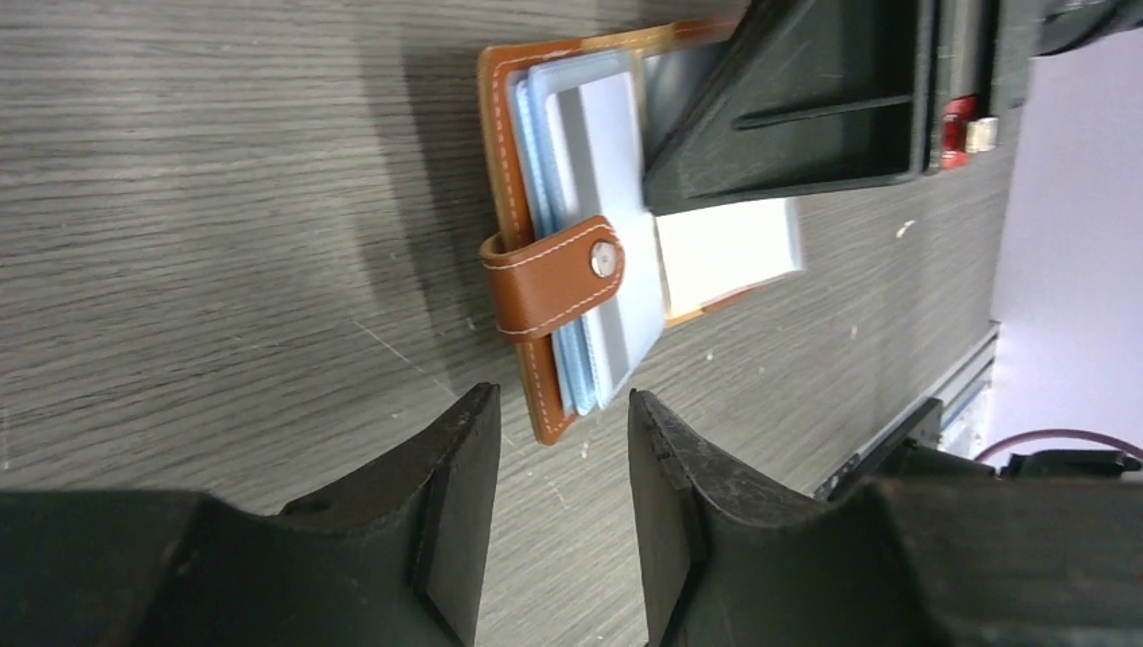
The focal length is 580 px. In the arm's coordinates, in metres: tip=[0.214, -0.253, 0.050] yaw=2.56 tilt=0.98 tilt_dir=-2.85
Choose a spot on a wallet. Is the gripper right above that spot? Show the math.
Wallet: at (589, 293)
Going straight down, the gripper lands at: (537, 389)
Offset right in the picture ≈ 0.005 m
Offset up in the picture ≈ 0.027 m
Picture right, in the arm's axes = (cos(yaw), sin(yaw)) = (cos(2.56), sin(2.56)) = (-0.836, 0.549)
Picture up, in the arm's axes = (-sin(yaw), cos(yaw)) = (-0.549, -0.836)
Move = offset right · picture right + offset up · picture up = 0.005 · (-0.836, 0.549) + 0.027 · (-0.549, -0.836) = (-0.019, -0.020) m
Target = tip + move = (0.214, -0.253) + (-0.019, -0.020) = (0.195, -0.273) m
Distance to move = √((-0.019)² + (-0.020)²) = 0.028 m
Lined up (within 0.02 m)? 0.028 ≥ 0.02, so no
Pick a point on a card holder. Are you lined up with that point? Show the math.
Card holder: at (537, 309)
Going straight down, the gripper lands at: (537, 389)
Offset right in the picture ≈ -0.011 m
Offset up in the picture ≈ 0.024 m
Picture right, in the arm's axes = (cos(yaw), sin(yaw)) = (cos(2.56), sin(2.56)) = (-0.836, 0.549)
Picture up, in the arm's axes = (-sin(yaw), cos(yaw)) = (-0.549, -0.836)
Move = offset right · picture right + offset up · picture up = -0.011 · (-0.836, 0.549) + 0.024 · (-0.549, -0.836) = (-0.004, -0.026) m
Target = tip + move = (0.214, -0.253) + (-0.004, -0.026) = (0.210, -0.279) m
Distance to move = √((-0.004)² + (-0.026)²) = 0.026 m
Lined up (within 0.02 m)? 0.026 ≥ 0.02, so no
